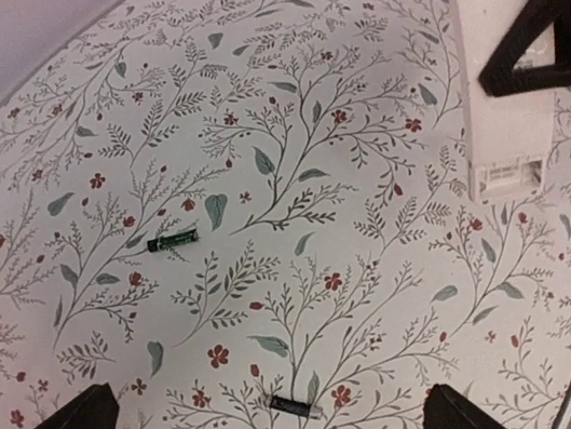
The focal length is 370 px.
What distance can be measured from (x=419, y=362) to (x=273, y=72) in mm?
312

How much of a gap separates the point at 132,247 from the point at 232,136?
0.451 feet

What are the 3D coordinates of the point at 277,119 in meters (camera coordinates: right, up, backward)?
(-0.007, 0.092, -0.349)

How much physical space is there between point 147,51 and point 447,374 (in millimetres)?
461

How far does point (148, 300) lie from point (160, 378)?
0.207ft

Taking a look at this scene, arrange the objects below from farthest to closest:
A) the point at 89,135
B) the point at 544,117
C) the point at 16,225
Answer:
the point at 89,135 > the point at 16,225 > the point at 544,117

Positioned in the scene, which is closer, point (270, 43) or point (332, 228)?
point (332, 228)

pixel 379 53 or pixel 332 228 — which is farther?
pixel 379 53

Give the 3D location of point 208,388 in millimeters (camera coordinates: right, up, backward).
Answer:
(-56, -129, -248)

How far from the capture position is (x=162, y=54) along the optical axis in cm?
39.4

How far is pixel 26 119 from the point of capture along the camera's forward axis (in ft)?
1.186

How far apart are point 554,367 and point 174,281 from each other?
33.8 centimetres

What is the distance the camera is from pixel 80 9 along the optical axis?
0.427 m

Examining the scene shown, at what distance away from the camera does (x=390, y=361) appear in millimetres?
256

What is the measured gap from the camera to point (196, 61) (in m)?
0.387

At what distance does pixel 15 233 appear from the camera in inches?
11.78

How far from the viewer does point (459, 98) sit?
365 mm

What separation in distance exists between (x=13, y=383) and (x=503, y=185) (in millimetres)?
413

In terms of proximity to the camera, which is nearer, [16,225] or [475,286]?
[475,286]

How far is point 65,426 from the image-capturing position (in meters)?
0.064

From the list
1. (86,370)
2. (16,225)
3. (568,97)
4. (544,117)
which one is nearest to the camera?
(544,117)

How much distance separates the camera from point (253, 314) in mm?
272

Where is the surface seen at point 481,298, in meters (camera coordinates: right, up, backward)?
(0.166, -0.069, -0.275)
